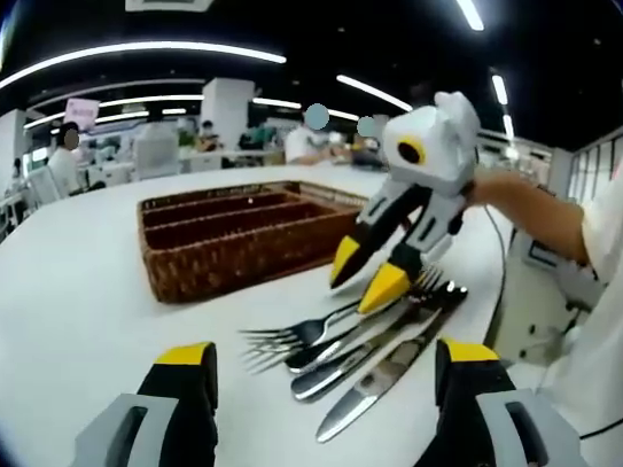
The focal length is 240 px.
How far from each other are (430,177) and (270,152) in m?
3.384

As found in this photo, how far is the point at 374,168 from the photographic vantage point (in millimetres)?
1411

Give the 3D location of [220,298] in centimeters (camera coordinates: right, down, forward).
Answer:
(-8.5, 6.0, 21.0)

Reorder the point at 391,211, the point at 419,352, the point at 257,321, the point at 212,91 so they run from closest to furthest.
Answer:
the point at 419,352 < the point at 257,321 < the point at 391,211 < the point at 212,91

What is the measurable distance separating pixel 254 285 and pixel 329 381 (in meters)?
0.130

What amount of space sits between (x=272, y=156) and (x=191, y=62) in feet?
8.918

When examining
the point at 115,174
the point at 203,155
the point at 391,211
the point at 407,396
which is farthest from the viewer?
the point at 203,155

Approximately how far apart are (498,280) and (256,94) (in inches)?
192.06

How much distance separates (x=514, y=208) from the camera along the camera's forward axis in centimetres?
20.4

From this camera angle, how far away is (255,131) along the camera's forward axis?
3576 millimetres

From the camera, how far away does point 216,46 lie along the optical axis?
2.796 metres

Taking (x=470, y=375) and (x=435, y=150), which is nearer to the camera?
(x=470, y=375)

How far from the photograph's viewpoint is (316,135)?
1.664 meters

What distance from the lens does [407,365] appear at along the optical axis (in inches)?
5.79

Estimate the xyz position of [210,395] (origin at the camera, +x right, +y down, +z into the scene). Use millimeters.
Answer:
(-39, 62, 73)

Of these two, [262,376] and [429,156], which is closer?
[262,376]

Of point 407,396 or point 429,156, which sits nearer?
point 407,396

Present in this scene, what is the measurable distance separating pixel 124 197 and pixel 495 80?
488.7 centimetres

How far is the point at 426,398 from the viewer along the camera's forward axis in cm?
11.8

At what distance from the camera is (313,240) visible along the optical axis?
11.21 inches

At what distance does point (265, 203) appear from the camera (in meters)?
0.423

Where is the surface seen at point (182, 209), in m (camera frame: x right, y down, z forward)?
(-0.191, -0.037, 0.325)

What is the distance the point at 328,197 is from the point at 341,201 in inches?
1.36
